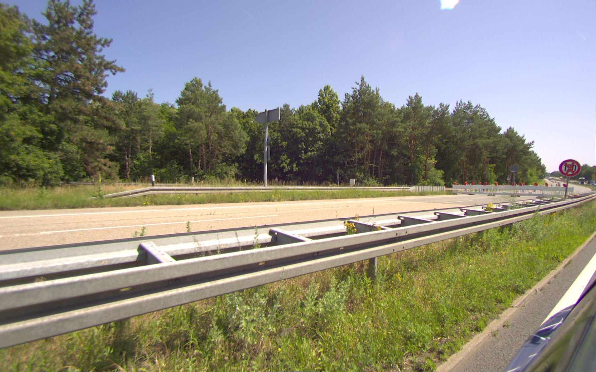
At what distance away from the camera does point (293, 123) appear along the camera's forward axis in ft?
156

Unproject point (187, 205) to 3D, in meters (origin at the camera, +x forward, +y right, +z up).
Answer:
(13.60, -4.73, -0.97)

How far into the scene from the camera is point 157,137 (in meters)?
46.0

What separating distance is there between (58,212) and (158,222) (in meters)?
4.58

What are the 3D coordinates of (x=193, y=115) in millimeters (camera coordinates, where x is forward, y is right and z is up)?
(37744, -12292, 7908)

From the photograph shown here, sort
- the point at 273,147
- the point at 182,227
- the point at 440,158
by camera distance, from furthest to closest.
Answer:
1. the point at 440,158
2. the point at 273,147
3. the point at 182,227

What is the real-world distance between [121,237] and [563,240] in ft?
31.1

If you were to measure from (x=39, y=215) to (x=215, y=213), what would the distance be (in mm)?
4975

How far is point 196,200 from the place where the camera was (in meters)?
14.6

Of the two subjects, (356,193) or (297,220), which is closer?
(297,220)

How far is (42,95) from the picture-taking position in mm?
19168

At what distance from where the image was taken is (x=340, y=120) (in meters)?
45.3

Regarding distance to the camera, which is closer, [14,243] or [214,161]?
[14,243]

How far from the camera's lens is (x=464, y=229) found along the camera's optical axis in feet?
16.5

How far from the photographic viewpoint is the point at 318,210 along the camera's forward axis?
11.6 meters

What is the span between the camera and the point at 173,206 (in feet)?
41.1

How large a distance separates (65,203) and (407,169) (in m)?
48.1

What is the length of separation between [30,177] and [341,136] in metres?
38.1

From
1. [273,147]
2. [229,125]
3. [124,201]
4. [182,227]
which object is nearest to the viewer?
[182,227]

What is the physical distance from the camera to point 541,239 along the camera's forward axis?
22.2ft

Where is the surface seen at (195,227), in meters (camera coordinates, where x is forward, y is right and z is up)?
(7.00, -2.24, -0.99)

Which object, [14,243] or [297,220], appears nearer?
[14,243]

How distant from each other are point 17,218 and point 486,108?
237 feet
